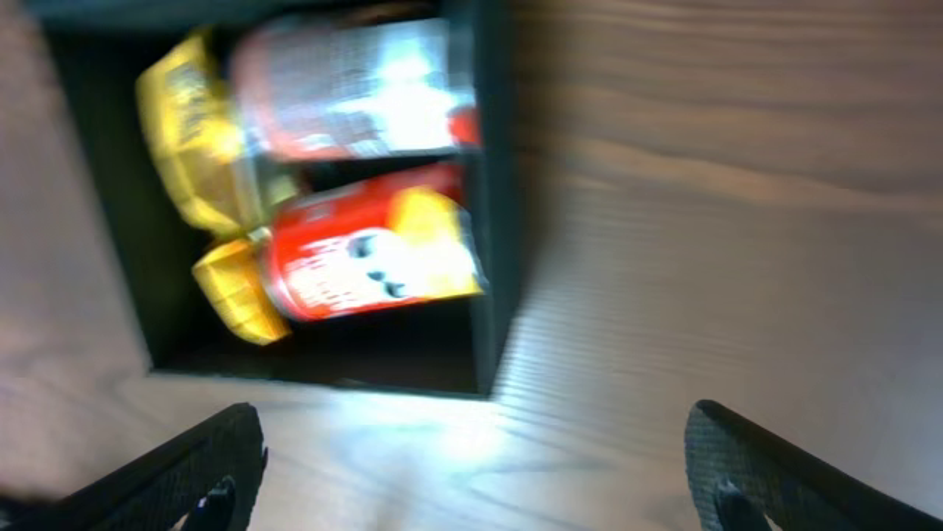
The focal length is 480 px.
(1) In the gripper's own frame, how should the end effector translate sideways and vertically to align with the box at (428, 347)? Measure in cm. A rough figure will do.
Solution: left: 2 cm, then down: 9 cm
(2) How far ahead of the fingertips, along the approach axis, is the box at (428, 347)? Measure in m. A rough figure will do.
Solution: 0.16 m
